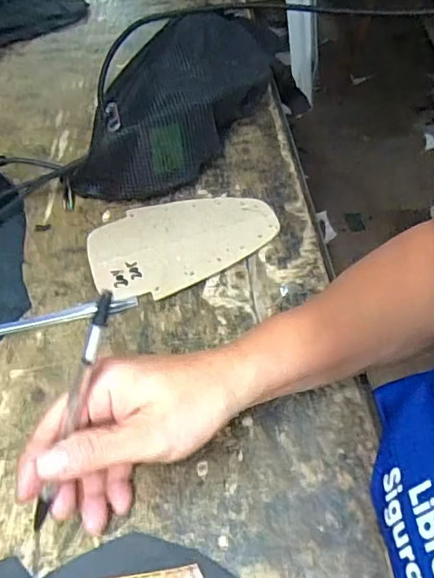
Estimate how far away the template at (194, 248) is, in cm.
45.3
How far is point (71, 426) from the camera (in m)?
0.252
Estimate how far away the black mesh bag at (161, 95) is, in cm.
51.2
